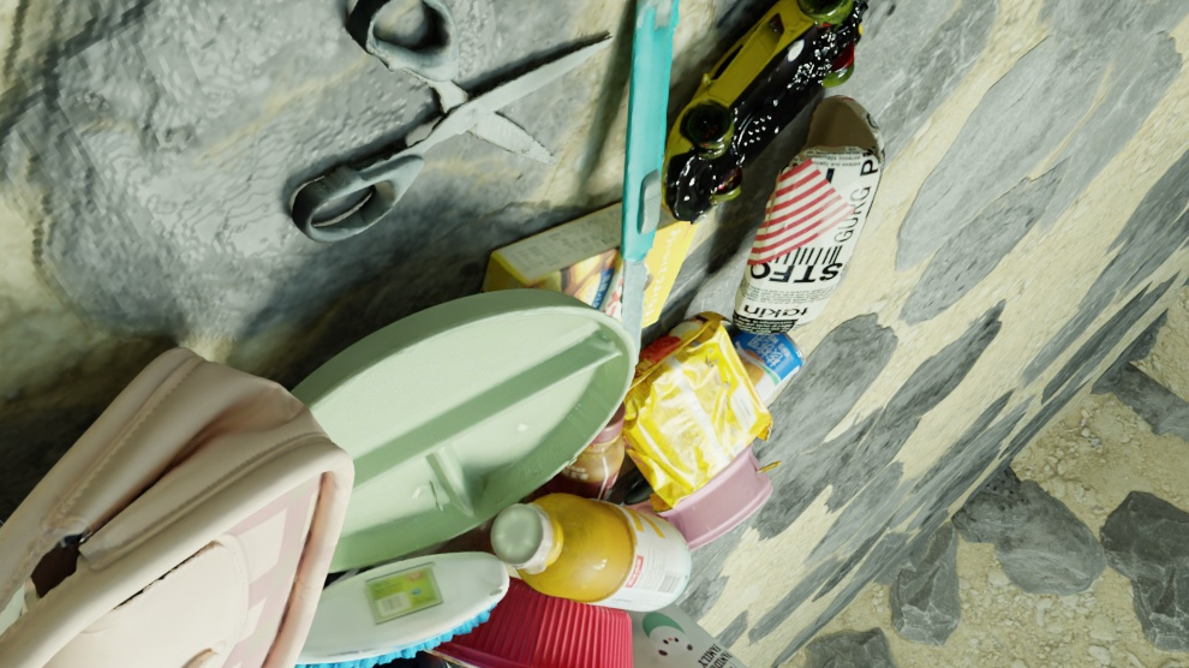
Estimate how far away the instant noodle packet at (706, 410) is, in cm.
79.1
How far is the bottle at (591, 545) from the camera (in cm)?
71.5
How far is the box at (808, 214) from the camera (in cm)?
71.3
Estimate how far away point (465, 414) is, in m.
0.567
